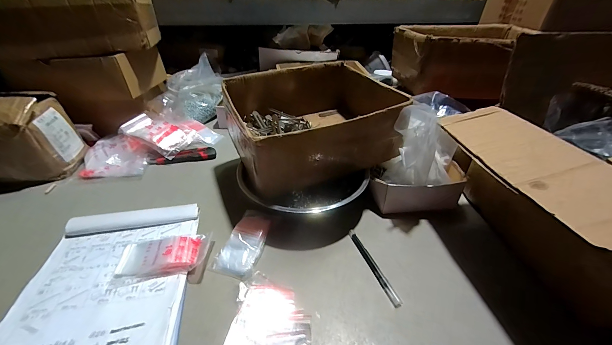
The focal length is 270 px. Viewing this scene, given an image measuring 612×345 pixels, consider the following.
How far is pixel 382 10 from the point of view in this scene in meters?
0.879

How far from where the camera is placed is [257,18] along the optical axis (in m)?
0.823

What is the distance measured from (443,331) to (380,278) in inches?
3.86

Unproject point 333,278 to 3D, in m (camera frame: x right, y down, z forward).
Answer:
(0.043, 0.164, 0.413)

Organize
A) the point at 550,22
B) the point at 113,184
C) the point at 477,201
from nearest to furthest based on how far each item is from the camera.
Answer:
the point at 477,201
the point at 113,184
the point at 550,22

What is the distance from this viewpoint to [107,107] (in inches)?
25.73

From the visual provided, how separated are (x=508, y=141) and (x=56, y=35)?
0.877 m

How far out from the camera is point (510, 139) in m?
0.385

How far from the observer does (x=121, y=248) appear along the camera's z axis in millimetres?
430

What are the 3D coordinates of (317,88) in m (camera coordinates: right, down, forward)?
(0.027, -0.206, 0.656)

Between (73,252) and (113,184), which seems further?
(113,184)

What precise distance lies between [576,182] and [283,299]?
0.378m

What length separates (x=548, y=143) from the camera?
1.190 ft

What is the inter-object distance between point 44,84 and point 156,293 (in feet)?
1.877

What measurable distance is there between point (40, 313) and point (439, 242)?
595mm

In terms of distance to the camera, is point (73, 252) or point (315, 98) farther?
point (315, 98)

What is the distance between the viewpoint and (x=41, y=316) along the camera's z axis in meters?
0.346

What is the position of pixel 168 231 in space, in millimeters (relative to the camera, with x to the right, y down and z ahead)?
(-236, 102, 461)

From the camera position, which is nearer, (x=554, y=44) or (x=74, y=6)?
(x=554, y=44)

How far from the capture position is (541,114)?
1.546 feet

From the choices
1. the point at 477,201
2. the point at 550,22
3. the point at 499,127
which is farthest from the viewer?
the point at 550,22

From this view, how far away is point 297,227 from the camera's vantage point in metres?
0.509

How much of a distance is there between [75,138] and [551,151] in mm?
892
